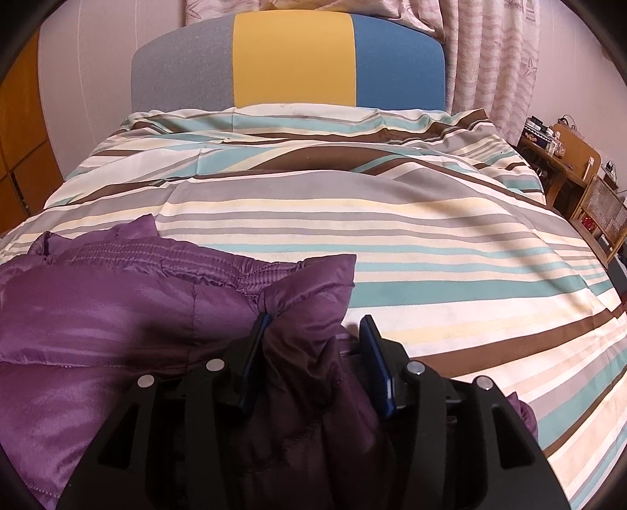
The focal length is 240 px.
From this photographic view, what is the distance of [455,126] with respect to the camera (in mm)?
548

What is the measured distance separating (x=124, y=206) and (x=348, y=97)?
0.696 m

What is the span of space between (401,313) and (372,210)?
9.6 cm

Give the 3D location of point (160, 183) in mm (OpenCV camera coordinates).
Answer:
(-184, -95, 237)

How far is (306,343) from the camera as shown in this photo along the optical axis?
0.310 ft

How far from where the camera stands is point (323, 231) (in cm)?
17.8

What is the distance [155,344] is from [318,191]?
0.576ft

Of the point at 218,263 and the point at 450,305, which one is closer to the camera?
the point at 218,263

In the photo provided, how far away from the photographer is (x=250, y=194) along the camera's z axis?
0.679ft

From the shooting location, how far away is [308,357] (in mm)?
93

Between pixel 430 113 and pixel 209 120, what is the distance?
706 millimetres

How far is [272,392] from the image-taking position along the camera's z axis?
0.086 metres

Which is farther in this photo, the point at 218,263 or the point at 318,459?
the point at 218,263

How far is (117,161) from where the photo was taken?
0.307 m

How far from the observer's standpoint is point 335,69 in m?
0.560

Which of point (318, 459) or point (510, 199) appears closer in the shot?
point (318, 459)

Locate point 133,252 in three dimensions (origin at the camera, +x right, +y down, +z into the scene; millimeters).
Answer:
(-98, -6, 105)

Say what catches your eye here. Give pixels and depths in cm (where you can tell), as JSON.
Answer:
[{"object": "jacket", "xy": [118, 306], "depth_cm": 8.3}, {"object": "cluttered wooden side table", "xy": [568, 173]}]
